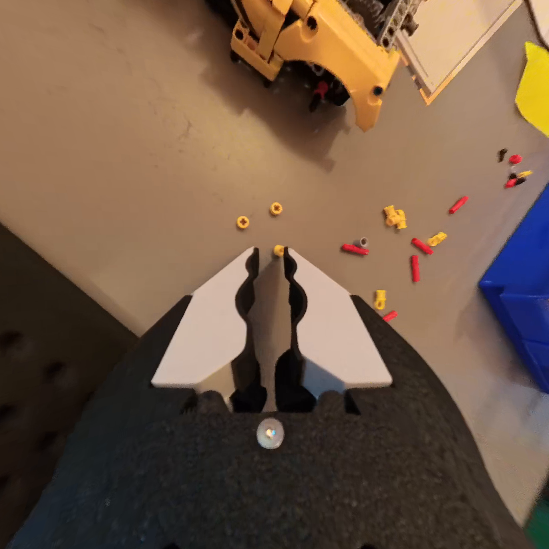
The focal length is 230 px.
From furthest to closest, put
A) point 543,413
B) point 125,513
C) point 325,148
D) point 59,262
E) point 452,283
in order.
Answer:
point 543,413 > point 452,283 > point 325,148 > point 59,262 > point 125,513

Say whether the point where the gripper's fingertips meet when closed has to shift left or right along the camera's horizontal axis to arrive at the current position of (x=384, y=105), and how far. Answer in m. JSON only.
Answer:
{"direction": "right", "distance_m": 0.090}

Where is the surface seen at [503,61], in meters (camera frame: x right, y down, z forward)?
(0.235, -0.219, 0.236)

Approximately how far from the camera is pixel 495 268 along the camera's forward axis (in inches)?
9.20

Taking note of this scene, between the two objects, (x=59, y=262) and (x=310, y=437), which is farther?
(x=59, y=262)

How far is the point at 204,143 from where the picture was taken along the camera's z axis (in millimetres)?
141

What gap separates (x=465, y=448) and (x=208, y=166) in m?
0.162

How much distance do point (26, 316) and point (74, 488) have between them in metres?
0.093

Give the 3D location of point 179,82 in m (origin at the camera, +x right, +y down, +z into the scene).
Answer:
(-0.056, -0.112, 0.135)

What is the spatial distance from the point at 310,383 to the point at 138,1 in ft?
0.685

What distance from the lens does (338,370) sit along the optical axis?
0.067 m

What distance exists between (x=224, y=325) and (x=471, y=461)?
0.232ft

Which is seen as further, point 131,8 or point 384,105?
point 384,105

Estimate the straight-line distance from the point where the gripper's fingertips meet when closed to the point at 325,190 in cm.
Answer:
6.4

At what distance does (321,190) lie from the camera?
0.171 metres

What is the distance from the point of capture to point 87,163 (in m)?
0.122

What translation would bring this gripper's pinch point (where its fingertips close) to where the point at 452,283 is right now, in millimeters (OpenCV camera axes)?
(174, 24, 71)

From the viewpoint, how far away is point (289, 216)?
0.535 feet

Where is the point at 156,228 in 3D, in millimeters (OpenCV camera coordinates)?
(-69, -27, 134)

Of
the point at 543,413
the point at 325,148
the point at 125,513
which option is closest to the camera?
the point at 125,513

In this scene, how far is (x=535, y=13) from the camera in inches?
9.68

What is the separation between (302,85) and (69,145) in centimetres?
14.8

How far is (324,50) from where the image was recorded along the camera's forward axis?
12.0cm

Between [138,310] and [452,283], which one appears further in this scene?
[452,283]

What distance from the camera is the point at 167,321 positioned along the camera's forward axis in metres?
0.083

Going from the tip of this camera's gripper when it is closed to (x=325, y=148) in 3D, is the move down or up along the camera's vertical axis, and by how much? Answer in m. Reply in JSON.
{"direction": "up", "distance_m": 0.078}

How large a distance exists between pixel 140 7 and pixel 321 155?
0.428ft
